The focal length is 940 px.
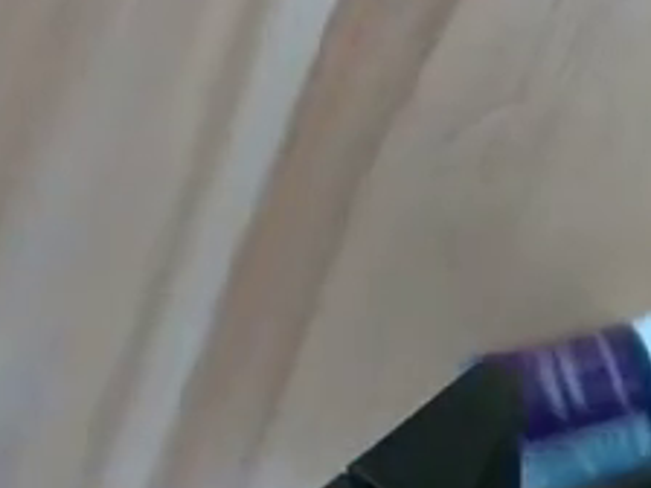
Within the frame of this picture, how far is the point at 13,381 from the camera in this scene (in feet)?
0.445

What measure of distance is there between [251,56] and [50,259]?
0.037m

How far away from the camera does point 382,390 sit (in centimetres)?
13.3

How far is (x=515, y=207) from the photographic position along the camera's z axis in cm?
13.0

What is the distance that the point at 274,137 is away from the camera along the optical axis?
13.1 cm

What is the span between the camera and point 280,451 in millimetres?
134

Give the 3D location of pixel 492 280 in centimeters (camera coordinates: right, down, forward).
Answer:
(2.3, 0.5, 13.1)

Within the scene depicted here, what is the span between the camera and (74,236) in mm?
134

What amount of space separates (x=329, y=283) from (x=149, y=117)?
0.104ft

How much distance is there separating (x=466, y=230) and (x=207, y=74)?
40 mm

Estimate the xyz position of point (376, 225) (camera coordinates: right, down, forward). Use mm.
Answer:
(7, -3, 131)

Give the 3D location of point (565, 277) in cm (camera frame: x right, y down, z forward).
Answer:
(3.4, 0.5, 13.0)

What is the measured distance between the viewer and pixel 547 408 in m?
0.113

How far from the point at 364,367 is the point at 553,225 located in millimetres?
33

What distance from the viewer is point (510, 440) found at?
0.086m

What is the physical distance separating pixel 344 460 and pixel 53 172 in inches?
2.11

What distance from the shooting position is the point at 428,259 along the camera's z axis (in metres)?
0.131

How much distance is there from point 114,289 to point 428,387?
0.143 feet
